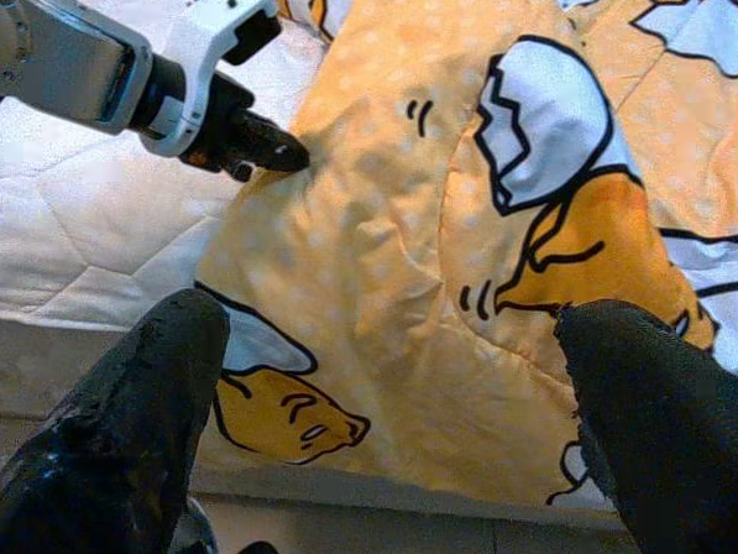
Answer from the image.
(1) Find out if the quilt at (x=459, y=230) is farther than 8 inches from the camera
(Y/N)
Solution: Y
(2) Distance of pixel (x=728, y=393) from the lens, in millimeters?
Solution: 68 millimeters
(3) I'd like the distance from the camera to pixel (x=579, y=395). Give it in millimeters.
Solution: 96 millimeters
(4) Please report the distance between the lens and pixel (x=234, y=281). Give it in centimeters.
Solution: 37.0 centimeters
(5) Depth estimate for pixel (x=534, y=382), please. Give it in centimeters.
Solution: 37.1 centimeters
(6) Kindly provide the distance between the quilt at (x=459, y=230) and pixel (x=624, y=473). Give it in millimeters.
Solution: 272 millimeters
